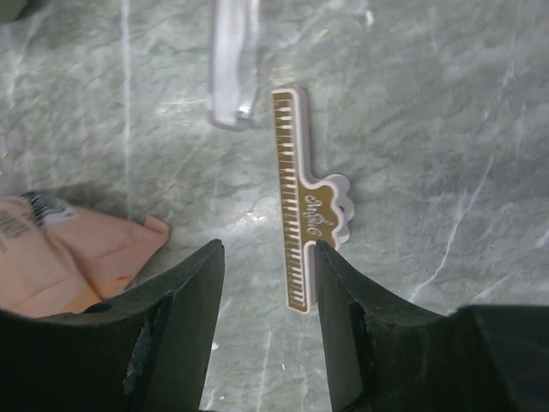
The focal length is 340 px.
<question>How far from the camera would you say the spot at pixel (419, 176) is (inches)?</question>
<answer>7.7</answer>
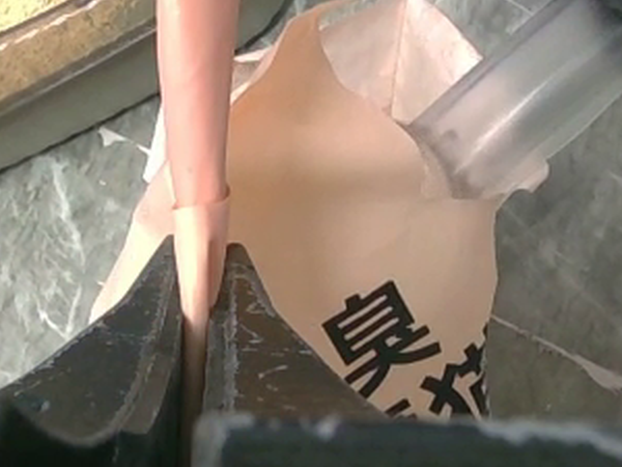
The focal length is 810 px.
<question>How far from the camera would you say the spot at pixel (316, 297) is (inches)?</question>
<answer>6.9</answer>
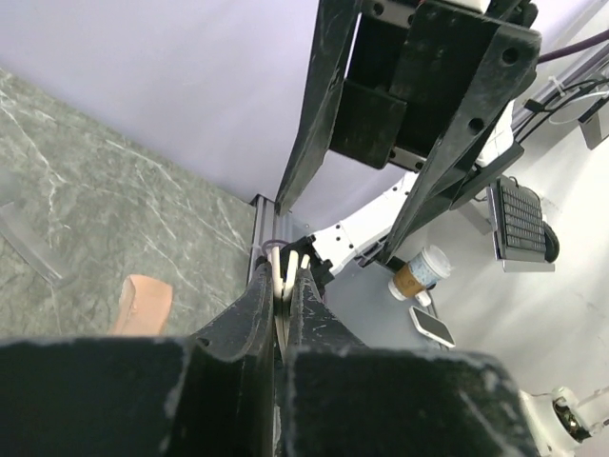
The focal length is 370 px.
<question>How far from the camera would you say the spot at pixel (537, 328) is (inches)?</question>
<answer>52.2</answer>
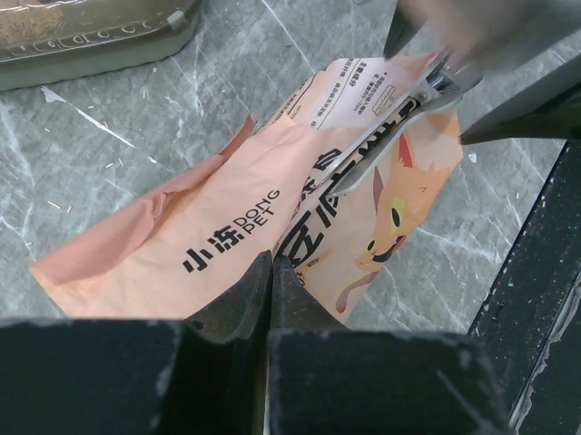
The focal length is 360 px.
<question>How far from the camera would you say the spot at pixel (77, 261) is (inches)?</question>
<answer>6.4</answer>
